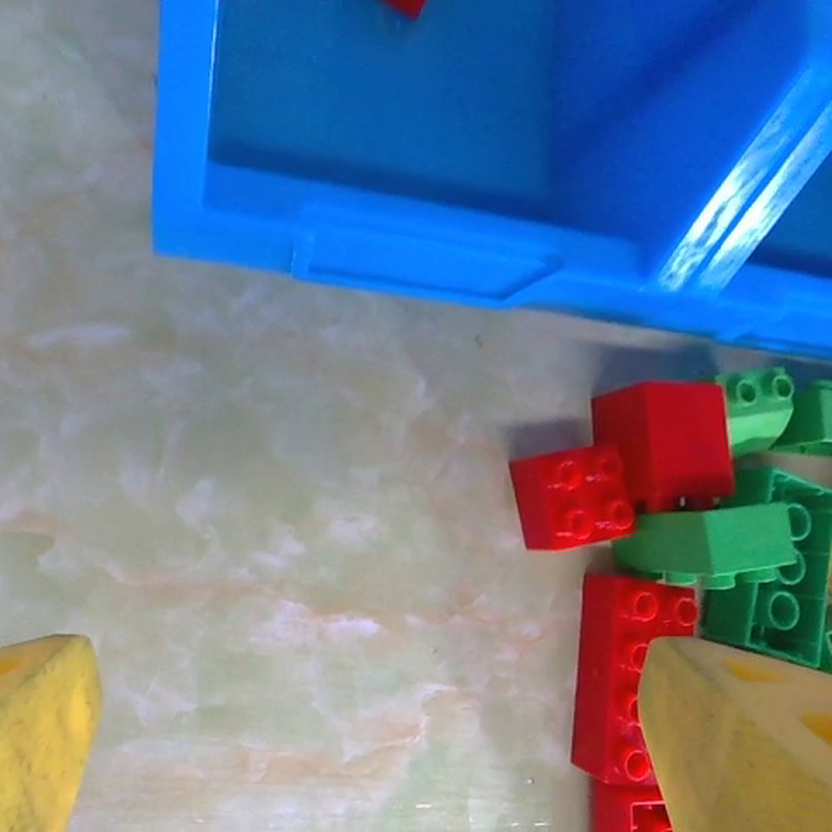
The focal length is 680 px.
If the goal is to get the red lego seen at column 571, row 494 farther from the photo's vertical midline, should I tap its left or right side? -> left
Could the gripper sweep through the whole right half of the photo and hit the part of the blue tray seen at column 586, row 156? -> yes
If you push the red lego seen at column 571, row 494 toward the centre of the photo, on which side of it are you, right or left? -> right
